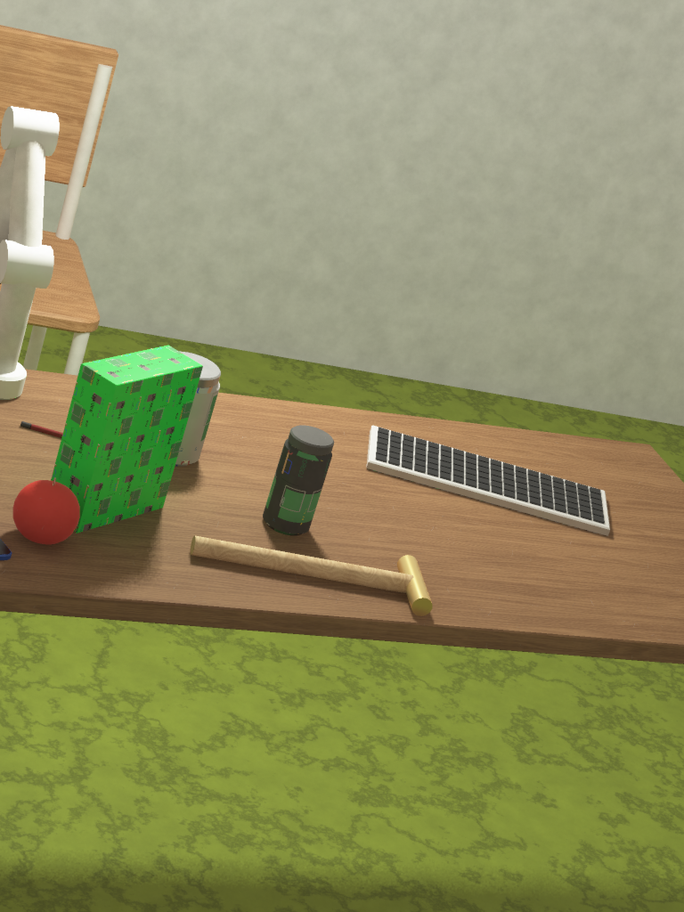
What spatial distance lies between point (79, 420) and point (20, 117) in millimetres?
502

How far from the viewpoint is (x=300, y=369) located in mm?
5614

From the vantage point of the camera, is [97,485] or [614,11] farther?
[614,11]

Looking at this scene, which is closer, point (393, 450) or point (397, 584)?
point (397, 584)

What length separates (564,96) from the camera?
216.21 inches

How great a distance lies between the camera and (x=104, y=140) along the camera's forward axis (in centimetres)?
529.6

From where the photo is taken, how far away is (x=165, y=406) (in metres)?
2.933

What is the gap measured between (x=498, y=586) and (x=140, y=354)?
0.575 meters

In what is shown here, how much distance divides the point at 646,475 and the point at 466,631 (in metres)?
0.714

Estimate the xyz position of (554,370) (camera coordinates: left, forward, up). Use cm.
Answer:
(-52.5, 583.1, 21.3)

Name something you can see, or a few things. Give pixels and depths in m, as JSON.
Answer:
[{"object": "keyboard", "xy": [487, 480], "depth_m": 3.369}, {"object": "box", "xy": [126, 433], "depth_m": 2.893}]

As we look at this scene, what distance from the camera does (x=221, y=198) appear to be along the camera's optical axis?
5423 millimetres

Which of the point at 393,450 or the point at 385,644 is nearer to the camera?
the point at 393,450

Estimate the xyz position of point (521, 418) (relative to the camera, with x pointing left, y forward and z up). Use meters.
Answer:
(-0.436, 5.731, 0.092)

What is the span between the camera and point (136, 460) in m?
2.940

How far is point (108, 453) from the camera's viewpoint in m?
2.884

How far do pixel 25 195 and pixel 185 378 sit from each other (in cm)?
39.2

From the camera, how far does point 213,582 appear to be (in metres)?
2.898
